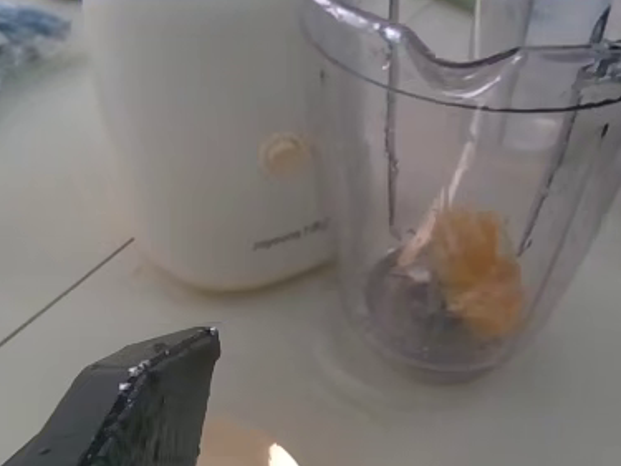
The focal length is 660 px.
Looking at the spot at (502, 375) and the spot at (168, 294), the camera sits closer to the spot at (502, 375).
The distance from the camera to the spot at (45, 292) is 0.358 metres.
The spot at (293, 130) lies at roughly 0.295 metres from the camera.
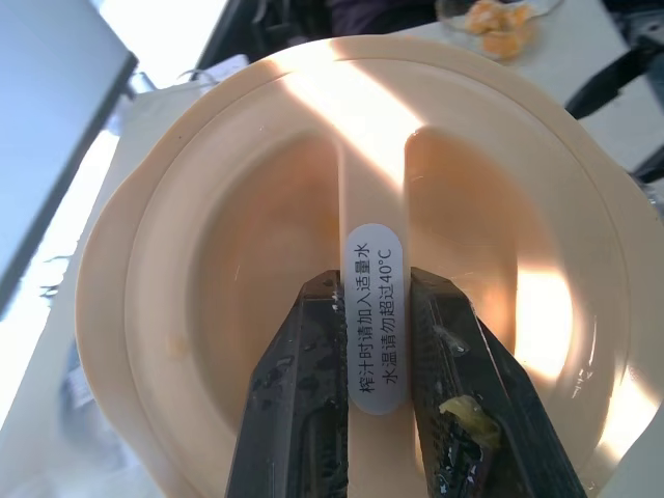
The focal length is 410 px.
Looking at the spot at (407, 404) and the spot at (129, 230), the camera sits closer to the spot at (407, 404).
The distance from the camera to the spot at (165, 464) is 0.096 metres.
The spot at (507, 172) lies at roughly 0.103 metres from the camera.
